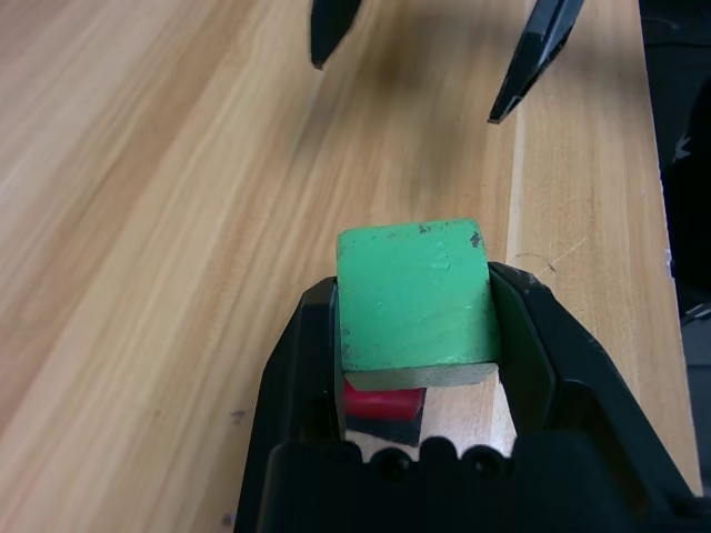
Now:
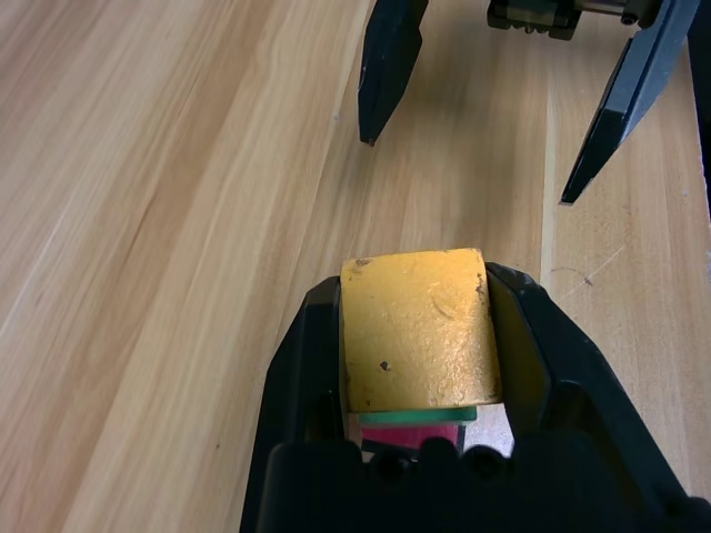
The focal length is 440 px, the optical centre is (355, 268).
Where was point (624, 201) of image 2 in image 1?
[587, 196]
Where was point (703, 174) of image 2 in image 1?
[660, 178]
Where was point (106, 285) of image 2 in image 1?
[53, 243]
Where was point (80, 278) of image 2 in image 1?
[25, 234]
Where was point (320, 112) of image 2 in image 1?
[297, 95]
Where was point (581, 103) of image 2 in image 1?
[548, 107]
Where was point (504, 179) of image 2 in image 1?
[474, 168]
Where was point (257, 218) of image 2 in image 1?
[223, 188]
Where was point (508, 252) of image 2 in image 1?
hidden
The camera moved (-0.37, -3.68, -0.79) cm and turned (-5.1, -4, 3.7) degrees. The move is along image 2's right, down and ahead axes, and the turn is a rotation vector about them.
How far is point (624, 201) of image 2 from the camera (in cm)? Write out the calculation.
Same point in image 1: (587, 196)
Lens distortion: small
Without the rotation = (587, 196) rotated by (5.1, 4, -3.7) degrees = (626, 134)
Parallax in y = 134 - 201 = -67 px
Pixels from centre = 134 - 268 = -134 px
Depth = (focal length * move down - pixels from centre * move ahead) / parallax = (440 * (-3.68) - (-134) * (-0.79)) / (-67) = (-1619.2 - 105.86) / (-67) = -1725.06 / (-67) = 25.7 cm
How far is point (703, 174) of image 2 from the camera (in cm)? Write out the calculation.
Same point in image 1: (660, 178)
Lens distortion: small
Without the rotation = (660, 178) rotated by (5.1, 4, -3.7) degrees = (708, 108)
Parallax in y = 108 - 174 = -66 px
Pixels from centre = 108 - 268 = -160 px
Depth = (focal length * move down - pixels from centre * move ahead) / parallax = (440 * (-3.68) - (-160) * (-0.79)) / (-66) = (-1619.2 - 126.4) / (-66) = -1745.6 / (-66) = 26.4 cm
